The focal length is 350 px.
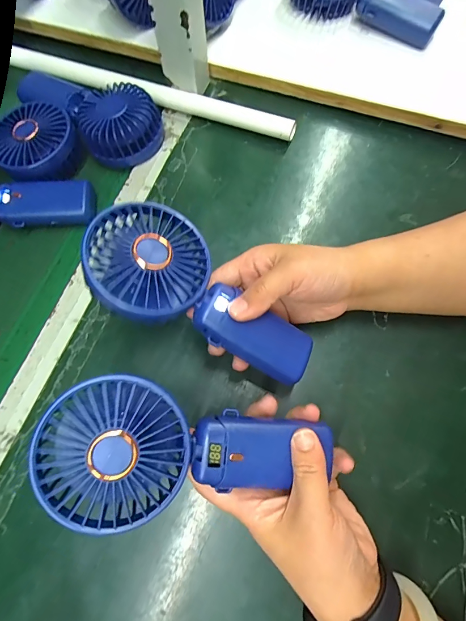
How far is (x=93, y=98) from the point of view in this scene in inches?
14.39

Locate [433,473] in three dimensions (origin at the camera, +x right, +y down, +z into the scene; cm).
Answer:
(16.5, 13.4, 28.5)

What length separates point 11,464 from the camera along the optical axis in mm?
282

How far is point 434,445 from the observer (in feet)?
0.962

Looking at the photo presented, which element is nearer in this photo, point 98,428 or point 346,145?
point 98,428

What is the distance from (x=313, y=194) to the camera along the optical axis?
368 mm

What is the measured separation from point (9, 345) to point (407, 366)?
0.372m

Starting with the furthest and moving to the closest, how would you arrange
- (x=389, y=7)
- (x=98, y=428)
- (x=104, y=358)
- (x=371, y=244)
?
1. (x=389, y=7)
2. (x=104, y=358)
3. (x=371, y=244)
4. (x=98, y=428)

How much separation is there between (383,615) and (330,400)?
0.465 ft

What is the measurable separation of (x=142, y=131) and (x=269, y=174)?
0.139 metres

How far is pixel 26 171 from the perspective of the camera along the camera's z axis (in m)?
0.347

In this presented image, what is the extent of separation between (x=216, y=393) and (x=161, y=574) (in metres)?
0.140

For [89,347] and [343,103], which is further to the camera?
[343,103]

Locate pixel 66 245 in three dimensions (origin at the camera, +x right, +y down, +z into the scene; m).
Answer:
(-0.172, -0.067, 0.358)

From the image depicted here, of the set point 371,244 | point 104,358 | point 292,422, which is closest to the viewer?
point 292,422

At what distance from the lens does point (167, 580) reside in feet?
0.860

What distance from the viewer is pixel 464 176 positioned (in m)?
0.378

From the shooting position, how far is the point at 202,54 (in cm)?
38.5

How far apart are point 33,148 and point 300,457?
0.377m

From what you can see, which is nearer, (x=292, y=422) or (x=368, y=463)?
(x=292, y=422)

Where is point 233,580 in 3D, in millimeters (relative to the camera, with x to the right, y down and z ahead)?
(1, 203, 260)

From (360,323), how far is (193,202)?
208 millimetres

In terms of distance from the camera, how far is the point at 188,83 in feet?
1.239
